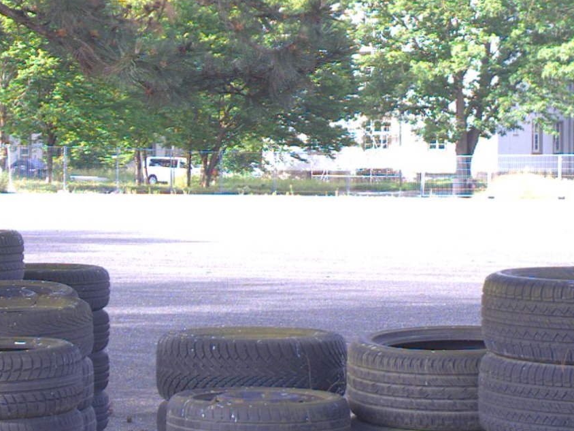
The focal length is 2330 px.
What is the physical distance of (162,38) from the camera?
9.66m

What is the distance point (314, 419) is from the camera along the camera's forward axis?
22.9ft

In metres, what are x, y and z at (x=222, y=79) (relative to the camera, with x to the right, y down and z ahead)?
(-0.30, -0.62, 10.62)

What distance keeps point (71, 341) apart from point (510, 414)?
242 centimetres

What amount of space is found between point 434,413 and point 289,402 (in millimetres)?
560

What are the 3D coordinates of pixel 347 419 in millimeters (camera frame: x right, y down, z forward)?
(184, 616, 7134)

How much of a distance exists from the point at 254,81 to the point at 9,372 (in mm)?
2969

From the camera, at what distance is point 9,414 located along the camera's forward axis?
25.7ft

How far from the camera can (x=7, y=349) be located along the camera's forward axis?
8452 mm

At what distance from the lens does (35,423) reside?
7.90m

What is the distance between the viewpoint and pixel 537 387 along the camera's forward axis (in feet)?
21.6

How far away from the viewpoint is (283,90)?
414 inches

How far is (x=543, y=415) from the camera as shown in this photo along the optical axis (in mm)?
6558

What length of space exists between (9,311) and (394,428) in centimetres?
231

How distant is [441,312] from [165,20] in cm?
1220

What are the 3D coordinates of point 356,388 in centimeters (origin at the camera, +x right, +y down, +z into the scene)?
(23, 56, 761)

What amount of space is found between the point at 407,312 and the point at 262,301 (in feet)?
6.63

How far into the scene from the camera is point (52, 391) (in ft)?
26.0
